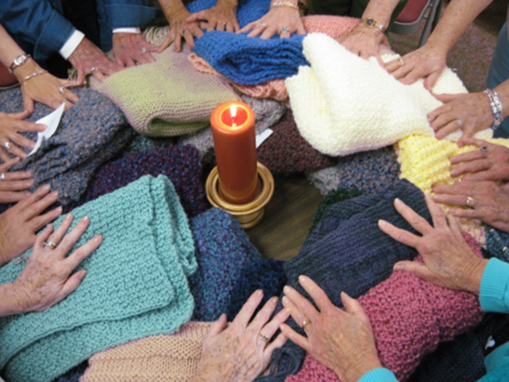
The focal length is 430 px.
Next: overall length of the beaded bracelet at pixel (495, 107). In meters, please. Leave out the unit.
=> 0.068
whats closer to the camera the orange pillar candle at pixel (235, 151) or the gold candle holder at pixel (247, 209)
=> orange pillar candle
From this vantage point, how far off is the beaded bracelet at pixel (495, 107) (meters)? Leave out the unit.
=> 0.756
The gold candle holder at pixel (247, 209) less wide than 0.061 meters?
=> no
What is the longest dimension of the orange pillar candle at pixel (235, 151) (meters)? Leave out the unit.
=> 0.147
